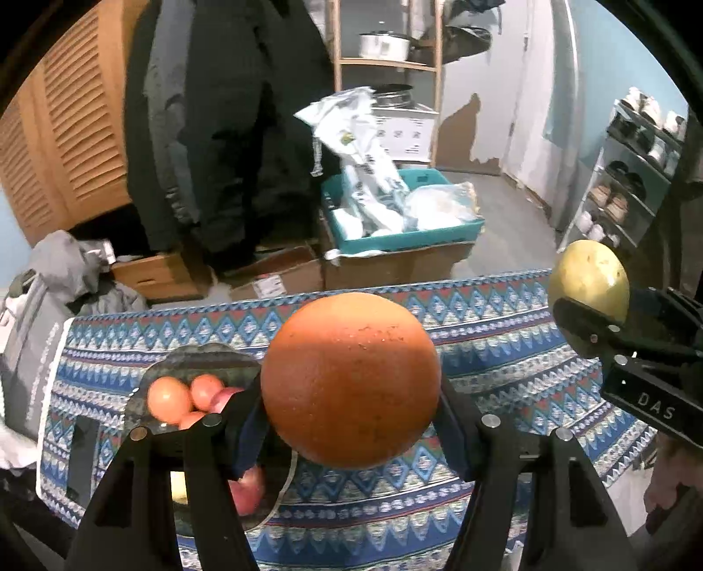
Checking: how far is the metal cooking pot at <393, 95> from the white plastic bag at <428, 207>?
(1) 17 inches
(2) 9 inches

(1) 17 inches

